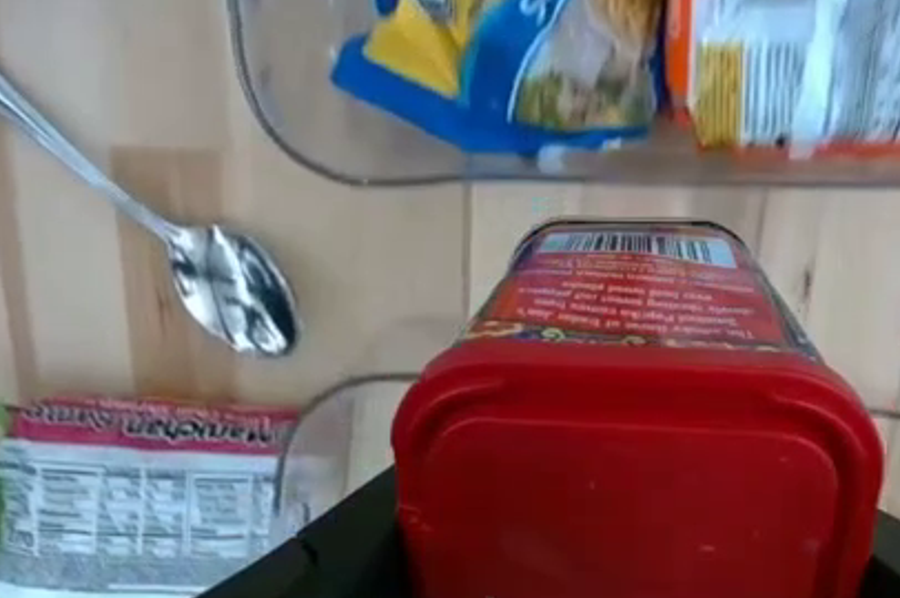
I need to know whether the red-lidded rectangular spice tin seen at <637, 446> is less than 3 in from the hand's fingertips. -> yep
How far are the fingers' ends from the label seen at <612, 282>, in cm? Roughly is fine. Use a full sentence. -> The gap between the jaw tips and the label seen at <612, 282> is about 3 cm.
